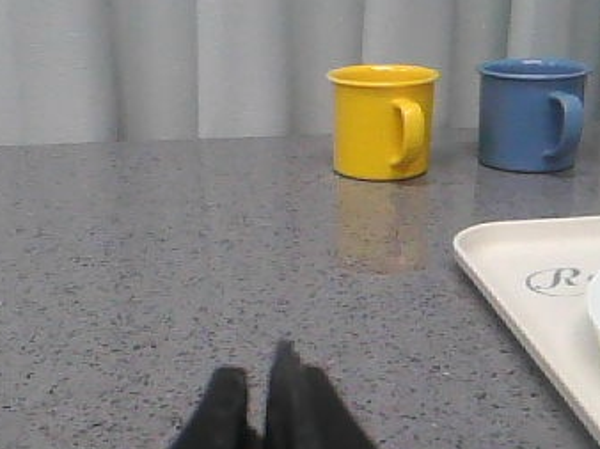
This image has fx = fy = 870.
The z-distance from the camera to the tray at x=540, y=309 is 38.9 centimeters.
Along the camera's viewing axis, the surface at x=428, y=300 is 40.5 centimeters out.
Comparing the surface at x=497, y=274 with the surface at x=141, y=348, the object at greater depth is the surface at x=497, y=274.
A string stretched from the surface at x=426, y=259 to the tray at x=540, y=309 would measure 8.1 centimeters.
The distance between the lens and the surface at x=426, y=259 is 45.7 centimeters.
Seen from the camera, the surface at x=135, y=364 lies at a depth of 35.0 centimeters.
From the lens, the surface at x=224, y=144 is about 71.4 centimeters away.
